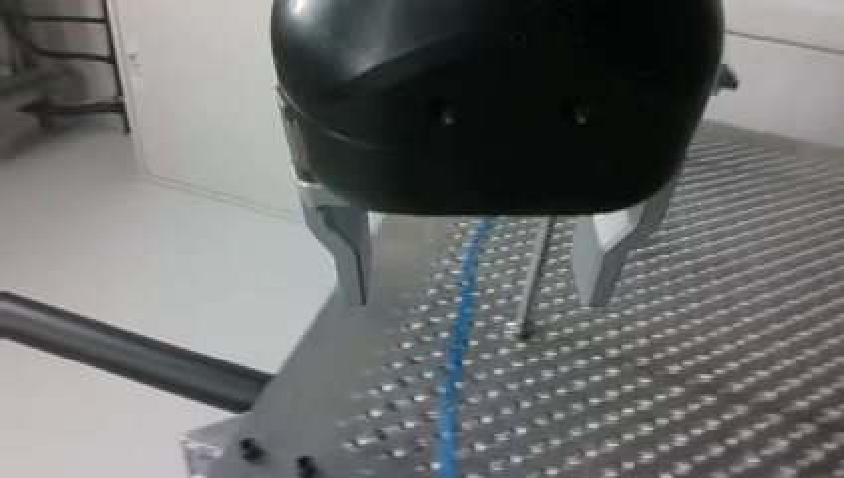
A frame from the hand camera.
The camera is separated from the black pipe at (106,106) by 190.3 centimetres.
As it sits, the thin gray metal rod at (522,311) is 8.6 centimetres tall.
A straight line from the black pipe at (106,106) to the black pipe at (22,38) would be 27.9 centimetres long.
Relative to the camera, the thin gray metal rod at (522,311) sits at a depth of 41.0 centimetres.
